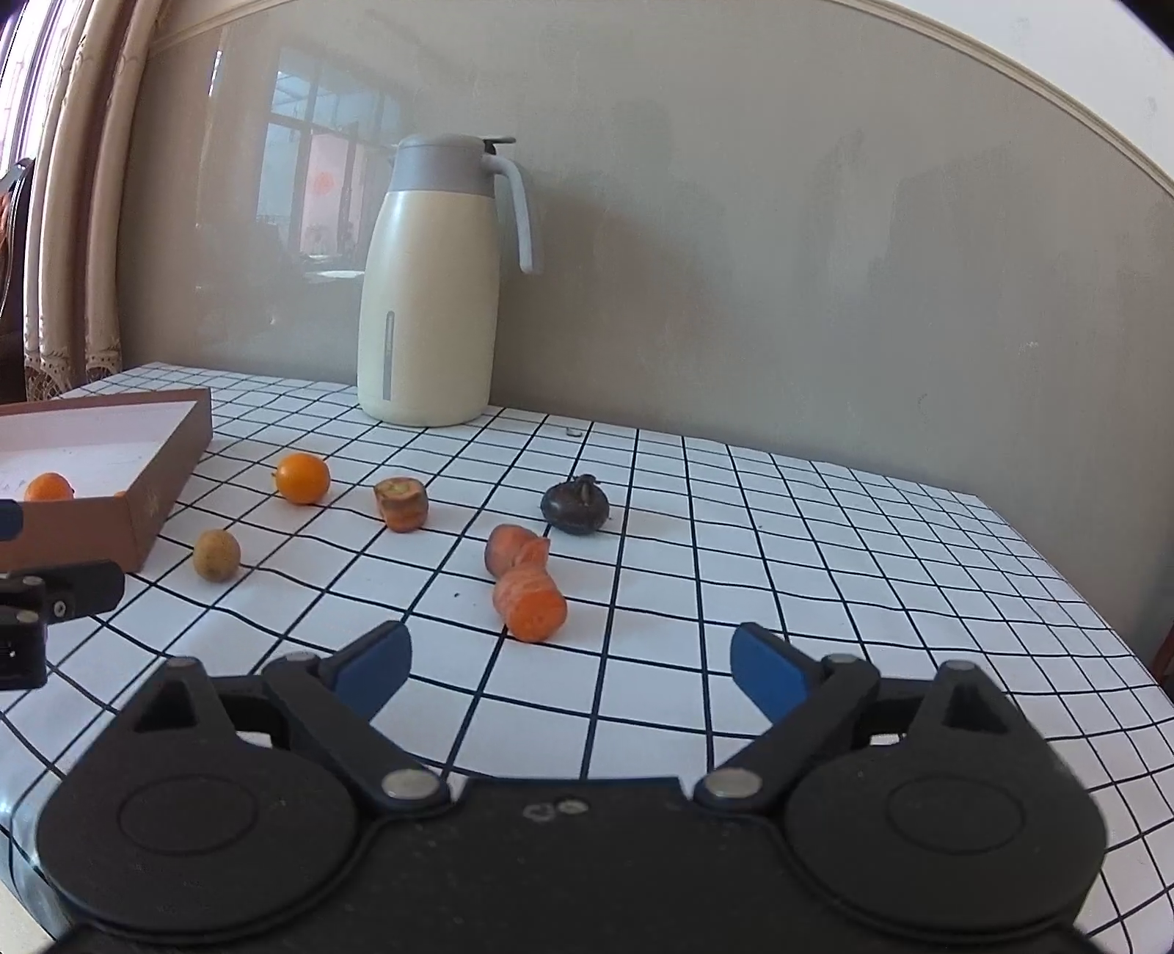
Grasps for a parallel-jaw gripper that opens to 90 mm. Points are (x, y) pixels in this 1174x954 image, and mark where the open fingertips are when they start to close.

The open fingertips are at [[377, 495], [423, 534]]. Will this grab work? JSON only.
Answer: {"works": true}

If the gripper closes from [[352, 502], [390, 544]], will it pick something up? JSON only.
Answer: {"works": false, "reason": "slips"}

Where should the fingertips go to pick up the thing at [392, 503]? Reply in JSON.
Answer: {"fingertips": [[357, 514], [443, 512]]}

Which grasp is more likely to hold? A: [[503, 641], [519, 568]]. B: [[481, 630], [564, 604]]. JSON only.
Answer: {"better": "B", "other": "blocked"}

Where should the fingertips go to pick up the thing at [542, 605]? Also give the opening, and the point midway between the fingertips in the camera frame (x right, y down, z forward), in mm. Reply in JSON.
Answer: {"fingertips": [[462, 614], [589, 613]], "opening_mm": 62, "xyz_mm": [-23, 55, 256]}

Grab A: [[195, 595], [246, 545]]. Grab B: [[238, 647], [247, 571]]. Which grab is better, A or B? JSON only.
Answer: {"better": "A", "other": "finger_hits_object"}

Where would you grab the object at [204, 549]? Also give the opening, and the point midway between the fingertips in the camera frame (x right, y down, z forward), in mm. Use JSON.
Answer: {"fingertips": [[161, 589], [275, 548]], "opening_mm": 72, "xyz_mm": [-190, 38, 245]}

